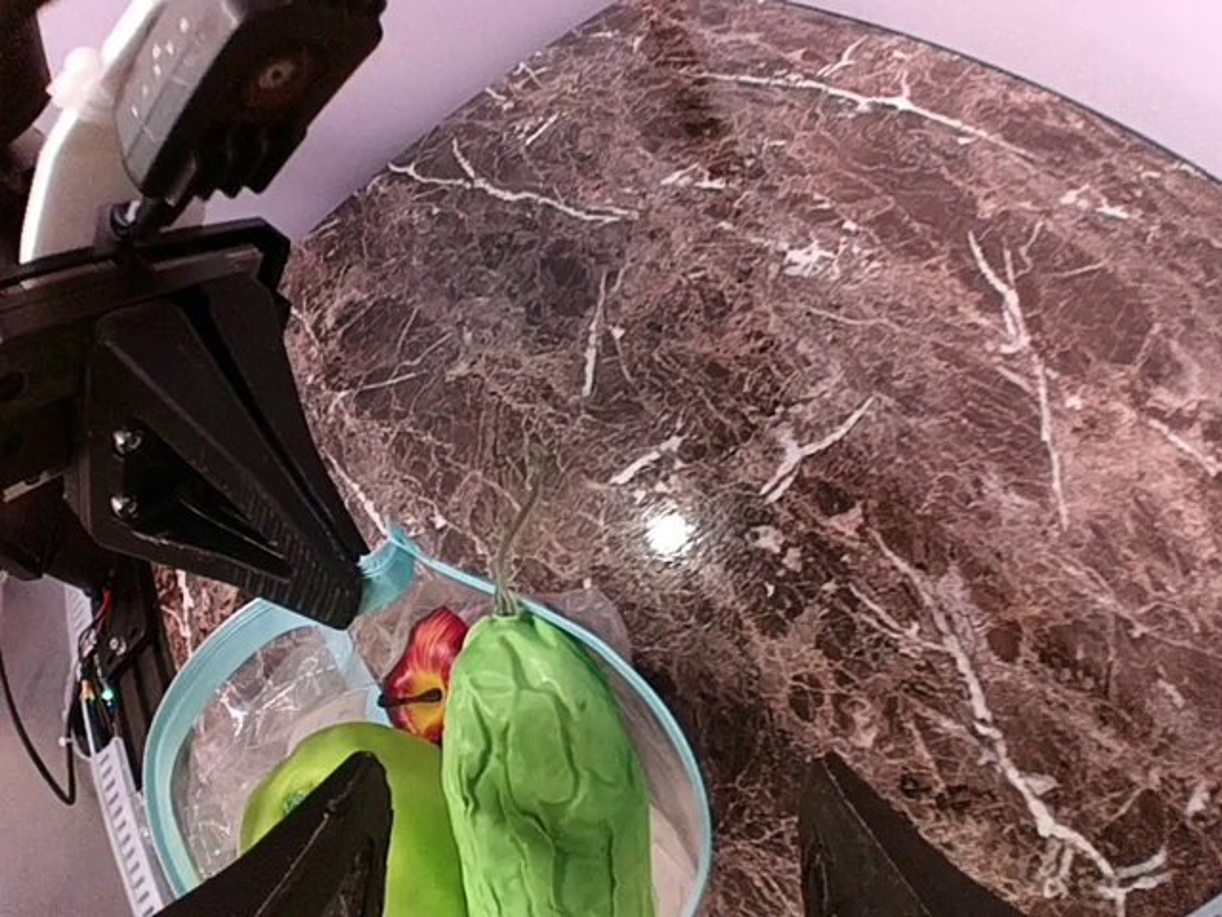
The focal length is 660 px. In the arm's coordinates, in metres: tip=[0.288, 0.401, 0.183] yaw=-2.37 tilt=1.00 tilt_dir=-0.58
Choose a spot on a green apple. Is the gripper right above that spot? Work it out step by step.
Green apple: pixel (422, 860)
Where the gripper would land: (734, 789)
Error right in the image ≈ -0.056 m
Error up in the image ≈ -0.018 m
Image right, in the arm's axes = (cos(yaw), sin(yaw)) = (cos(-2.37), sin(-2.37)) = (-0.717, -0.697)
Image up, in the arm's axes = (-sin(yaw), cos(yaw)) = (0.697, -0.717)
Move = error right * image right + error up * image up = -0.056 * (-0.717, -0.697) + (-0.018) * (0.697, -0.717) = (0.028, 0.052) m
Target = tip + move = (0.288, 0.401) + (0.028, 0.052) = (0.316, 0.453) m
Distance to move = sqrt(0.028^2 + 0.052^2) = 0.059 m
Lined up (within 0.02 m)? 0.059 >= 0.02, so no
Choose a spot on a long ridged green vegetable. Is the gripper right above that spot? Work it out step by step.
Long ridged green vegetable: pixel (541, 765)
Where the gripper would land: (734, 789)
Error right in the image ≈ -0.014 m
Error up in the image ≈ 0.005 m
Image right, in the arm's axes = (cos(yaw), sin(yaw)) = (cos(-2.37), sin(-2.37)) = (-0.717, -0.697)
Image up, in the arm's axes = (-sin(yaw), cos(yaw)) = (0.697, -0.717)
Move = error right * image right + error up * image up = -0.014 * (-0.717, -0.697) + 0.005 * (0.697, -0.717) = (0.014, 0.006) m
Target = tip + move = (0.288, 0.401) + (0.014, 0.006) = (0.302, 0.407) m
Distance to move = sqrt(0.014^2 + 0.006^2) = 0.015 m
Lined up (within 0.02 m)? 0.015 < 0.02, so yes
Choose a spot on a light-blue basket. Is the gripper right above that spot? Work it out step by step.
Light-blue basket: pixel (243, 635)
Where the gripper would land: (734, 789)
Error right in the image ≈ -0.098 m
Error up in the image ≈ 0.033 m
Image right, in the arm's axes = (cos(yaw), sin(yaw)) = (cos(-2.37), sin(-2.37)) = (-0.717, -0.697)
Image up, in the arm's axes = (-sin(yaw), cos(yaw)) = (0.697, -0.717)
Move = error right * image right + error up * image up = -0.098 * (-0.717, -0.697) + 0.033 * (0.697, -0.717) = (0.093, 0.045) m
Target = tip + move = (0.288, 0.401) + (0.093, 0.045) = (0.381, 0.446) m
Distance to move = sqrt(0.093^2 + 0.045^2) = 0.103 m
Lined up (within 0.02 m)? 0.103 >= 0.02, so no
